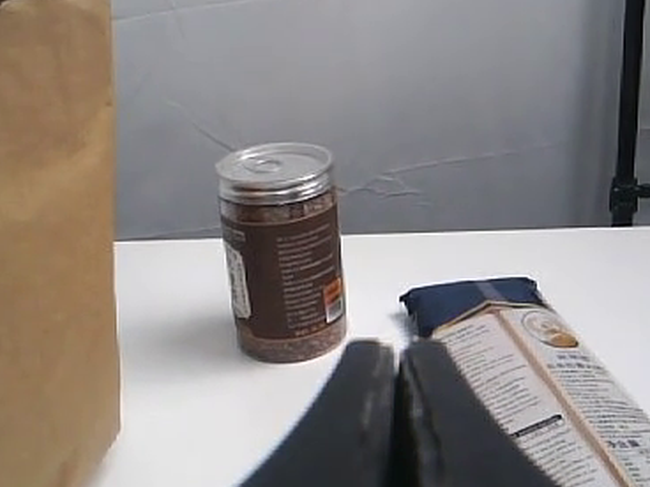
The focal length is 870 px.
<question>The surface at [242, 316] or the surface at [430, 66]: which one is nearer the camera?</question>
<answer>the surface at [242, 316]</answer>
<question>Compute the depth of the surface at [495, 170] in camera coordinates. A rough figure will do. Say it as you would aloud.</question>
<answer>thirty-seven inches</answer>
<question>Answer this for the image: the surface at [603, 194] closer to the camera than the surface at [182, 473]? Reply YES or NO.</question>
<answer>NO</answer>
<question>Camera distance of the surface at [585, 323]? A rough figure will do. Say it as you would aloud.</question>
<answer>twenty-two inches</answer>
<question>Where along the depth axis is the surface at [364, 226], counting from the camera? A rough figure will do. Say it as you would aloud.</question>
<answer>thirty-nine inches</answer>
